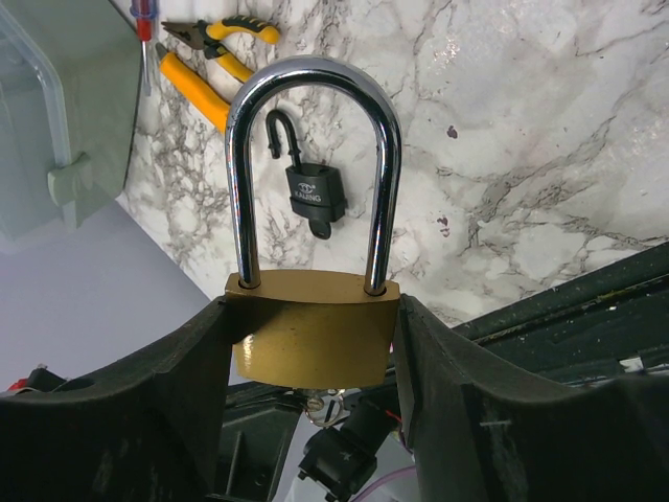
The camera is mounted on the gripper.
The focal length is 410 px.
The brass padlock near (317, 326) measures 4.6 cm across.
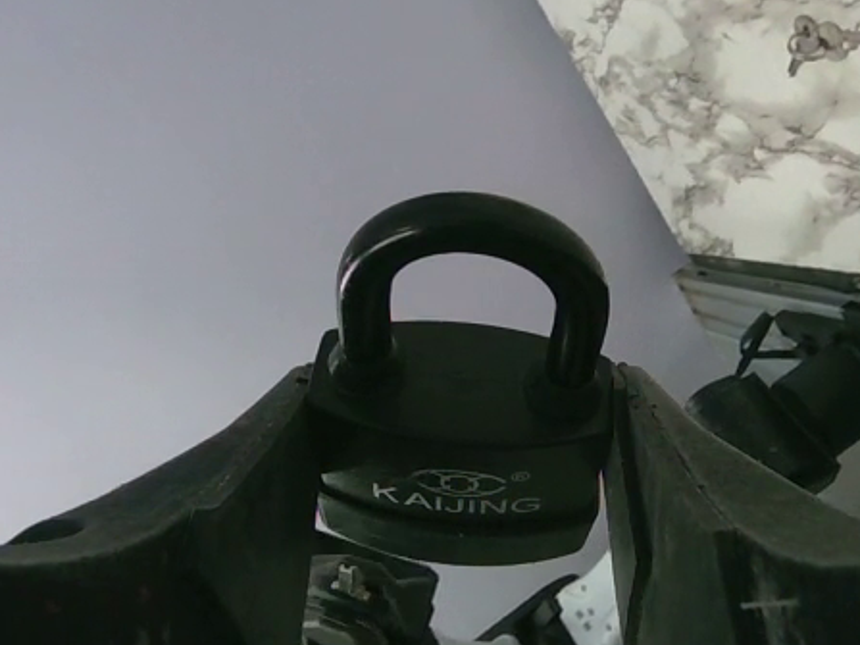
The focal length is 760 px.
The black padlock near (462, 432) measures 5.2 cm across.
